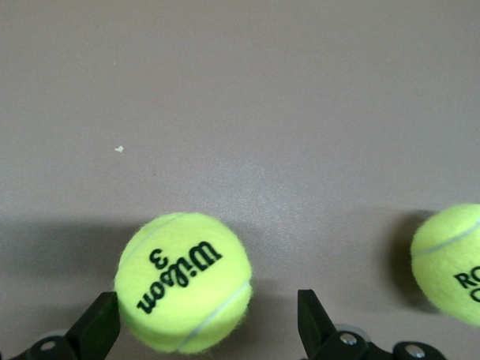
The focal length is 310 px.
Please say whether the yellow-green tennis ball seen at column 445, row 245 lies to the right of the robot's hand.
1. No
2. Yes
2.

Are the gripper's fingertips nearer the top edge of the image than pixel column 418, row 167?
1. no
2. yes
1.

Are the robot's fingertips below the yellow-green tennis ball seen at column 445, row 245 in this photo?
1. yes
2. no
1.

